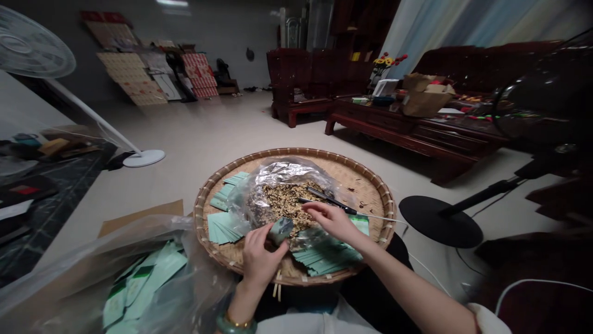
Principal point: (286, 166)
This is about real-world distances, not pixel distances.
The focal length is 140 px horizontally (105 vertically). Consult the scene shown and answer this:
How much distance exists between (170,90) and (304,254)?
5.26 metres

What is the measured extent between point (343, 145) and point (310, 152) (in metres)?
1.20

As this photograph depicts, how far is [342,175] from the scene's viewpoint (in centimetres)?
66.4

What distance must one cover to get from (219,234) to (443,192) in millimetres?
1630

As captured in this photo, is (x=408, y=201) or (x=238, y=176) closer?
(x=238, y=176)

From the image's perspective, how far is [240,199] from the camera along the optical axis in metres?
0.41

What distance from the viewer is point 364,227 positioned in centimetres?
44.3

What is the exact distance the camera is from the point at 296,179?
20.12 inches

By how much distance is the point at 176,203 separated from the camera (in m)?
0.69

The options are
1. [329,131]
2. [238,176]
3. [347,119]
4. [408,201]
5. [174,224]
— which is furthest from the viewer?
[329,131]

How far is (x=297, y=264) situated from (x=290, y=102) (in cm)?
208.3

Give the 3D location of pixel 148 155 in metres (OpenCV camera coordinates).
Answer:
(-1.437, -0.154, 1.507)

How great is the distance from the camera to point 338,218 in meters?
0.29

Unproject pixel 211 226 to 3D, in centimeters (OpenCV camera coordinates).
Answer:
(-24.4, 25.6, 47.1)

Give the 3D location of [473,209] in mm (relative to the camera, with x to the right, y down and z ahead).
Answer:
(1114, 340, 858)

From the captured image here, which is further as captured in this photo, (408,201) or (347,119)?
(347,119)

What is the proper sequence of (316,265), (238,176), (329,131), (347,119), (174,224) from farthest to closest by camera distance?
(329,131), (347,119), (238,176), (174,224), (316,265)

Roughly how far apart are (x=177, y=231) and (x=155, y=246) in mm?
161

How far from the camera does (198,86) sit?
154.92 inches

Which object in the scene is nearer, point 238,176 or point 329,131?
point 238,176

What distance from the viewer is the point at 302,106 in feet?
6.29

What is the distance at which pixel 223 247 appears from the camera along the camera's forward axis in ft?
1.36

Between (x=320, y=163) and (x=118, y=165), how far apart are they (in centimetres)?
206.3
